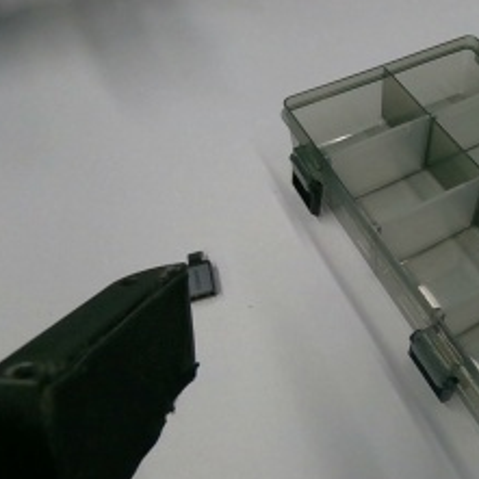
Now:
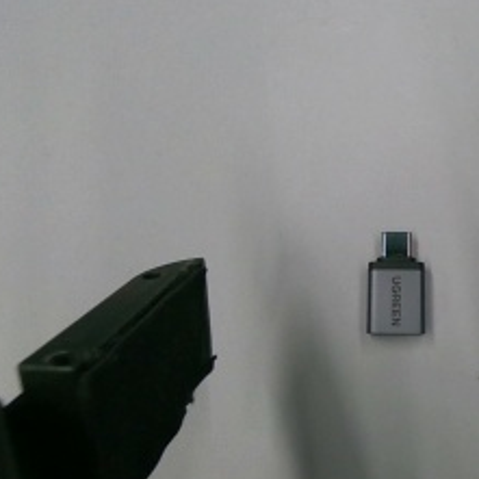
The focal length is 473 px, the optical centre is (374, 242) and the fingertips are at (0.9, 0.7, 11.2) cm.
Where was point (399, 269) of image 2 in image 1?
[197, 265]
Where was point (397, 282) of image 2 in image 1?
[196, 271]
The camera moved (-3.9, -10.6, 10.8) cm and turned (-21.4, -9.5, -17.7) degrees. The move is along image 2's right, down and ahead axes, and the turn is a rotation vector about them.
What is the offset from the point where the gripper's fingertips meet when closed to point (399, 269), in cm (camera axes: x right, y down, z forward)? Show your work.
Same point in image 1: (197, 265)
Lens distortion: small
Without the rotation = (197, 265) rotated by (21.4, 9.5, 17.7) degrees = (301, 43)
Shift in y = 43 - 269 = -226 px
Pixels from centre = 43 - 242 = -199 px
Depth = (focal length * move down - pixels from centre * move ahead) / shift = (473 * (-10.6) - (-199) * 10.8) / (-226) = (-5013.8 - (-2149.2)) / (-226) = -2864.6 / (-226) = 12.7 cm
Right of the camera = (x - centre x) * depth / focal length = (399 - 374) * 12.7 / 473 = 0.7 cm
Down from the camera = (y - centre y) * depth / focal length = (269 - 242) * 12.7 / 473 = 0.7 cm
Offset = (right, down, depth) - fingertips = (0.7, 0.7, 12.7) - (0.9, 0.7, 11.2) = (-0.2, 0.0, 1.5) cm
Between the fingers? maybe
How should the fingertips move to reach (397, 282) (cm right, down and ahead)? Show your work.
Same point in image 1: (196, 271)
Lens distortion: small
Without the rotation = (196, 271) rotated by (21.4, 9.5, 17.7) degrees = (299, 49)
Shift in y = 49 - 282 = -233 px
Pixels from centre = 49 - 242 = -193 px
Depth = (focal length * move down - pixels from centre * move ahead) / shift = (473 * (-10.6) - (-193) * 10.8) / (-233) = (-5013.8 - (-2084.4)) / (-233) = -2929.4 / (-233) = 12.6 cm
Right of the camera = (x - centre x) * depth / focal length = (397 - 374) * 12.6 / 473 = 0.6 cm
Down from the camera = (y - centre y) * depth / focal length = (282 - 242) * 12.6 / 473 = 1.1 cm
Offset = (right, down, depth) - fingertips = (0.6, 1.1, 12.6) - (0.9, 0.7, 11.2) = (-0.3, 0.4, 1.4) cm
Between the fingers? maybe
